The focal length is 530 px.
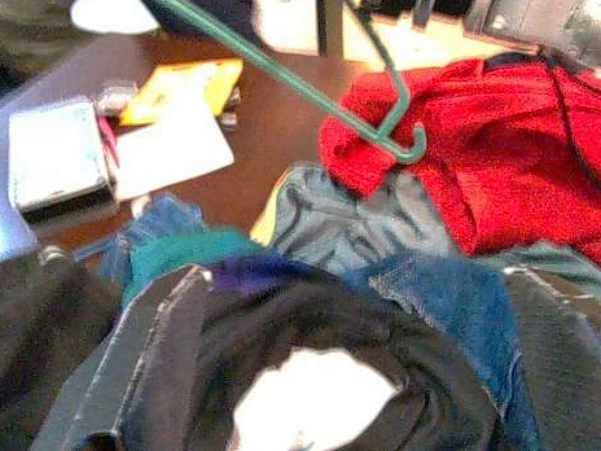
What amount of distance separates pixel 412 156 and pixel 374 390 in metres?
0.243

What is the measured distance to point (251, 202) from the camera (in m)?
0.530

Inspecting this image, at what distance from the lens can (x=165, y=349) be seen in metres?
0.082

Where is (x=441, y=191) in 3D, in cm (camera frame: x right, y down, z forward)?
(12.0, -2.9, 44.7)

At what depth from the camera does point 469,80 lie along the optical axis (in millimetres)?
507

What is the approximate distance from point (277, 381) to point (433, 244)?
215mm

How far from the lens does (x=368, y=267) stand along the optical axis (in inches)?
14.15

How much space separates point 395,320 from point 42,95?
65.7 centimetres

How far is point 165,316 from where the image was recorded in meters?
0.085

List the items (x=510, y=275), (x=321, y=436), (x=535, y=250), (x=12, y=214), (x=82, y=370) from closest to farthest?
(x=82, y=370)
(x=510, y=275)
(x=321, y=436)
(x=535, y=250)
(x=12, y=214)

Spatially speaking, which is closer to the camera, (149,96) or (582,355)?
(582,355)

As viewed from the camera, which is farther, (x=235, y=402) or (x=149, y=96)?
(x=149, y=96)

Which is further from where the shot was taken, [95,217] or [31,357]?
[95,217]

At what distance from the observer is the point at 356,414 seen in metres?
0.252

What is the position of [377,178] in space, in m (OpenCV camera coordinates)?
(0.066, -0.041, 0.455)

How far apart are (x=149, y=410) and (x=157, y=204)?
410 mm

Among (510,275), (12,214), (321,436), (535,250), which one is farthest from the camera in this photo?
(12,214)

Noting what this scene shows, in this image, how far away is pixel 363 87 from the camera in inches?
19.45

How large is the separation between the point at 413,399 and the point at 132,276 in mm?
248

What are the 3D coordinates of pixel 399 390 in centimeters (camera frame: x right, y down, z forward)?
(4.9, 8.2, 26.0)

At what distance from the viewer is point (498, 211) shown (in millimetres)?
414

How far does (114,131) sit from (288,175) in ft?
0.873

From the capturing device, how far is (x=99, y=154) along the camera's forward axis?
55.4cm
